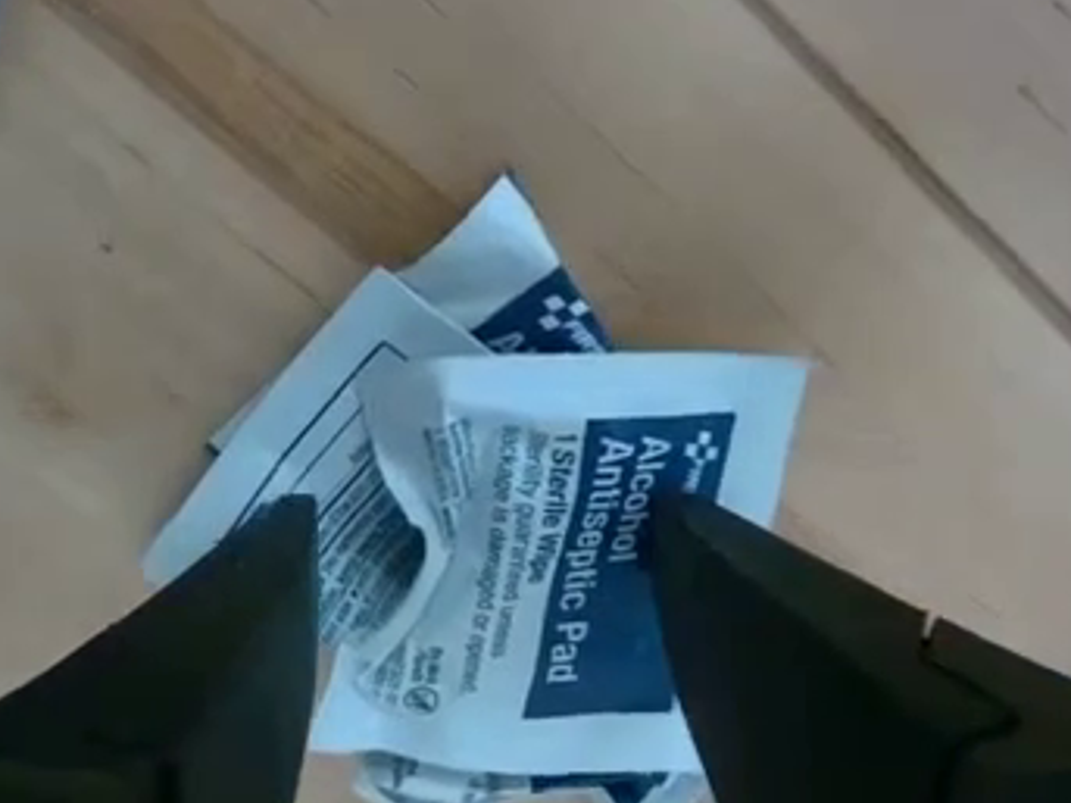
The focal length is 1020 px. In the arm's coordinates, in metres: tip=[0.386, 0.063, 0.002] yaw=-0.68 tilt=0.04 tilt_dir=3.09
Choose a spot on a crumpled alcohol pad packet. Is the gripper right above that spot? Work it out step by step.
Crumpled alcohol pad packet: pixel (482, 495)
Where the gripper would land: (512, 554)
Offset right in the picture ≈ -0.003 m
Offset up in the picture ≈ 0.009 m
Picture right, in the arm's axes = (cos(yaw), sin(yaw)) = (cos(-0.68), sin(-0.68)) = (0.778, -0.629)
Picture up, in the arm's axes = (-sin(yaw), cos(yaw)) = (0.629, 0.778)
Move = offset right · picture right + offset up · picture up = -0.003 · (0.778, -0.629) + 0.009 · (0.629, 0.778) = (0.003, 0.009) m
Goal = tip + move = (0.386, 0.063) + (0.003, 0.009) = (0.389, 0.072) m
Distance to move = √(0.003² + 0.009²) = 0.009 m
Lined up (within 0.02 m)? 0.009 < 0.02, so yes
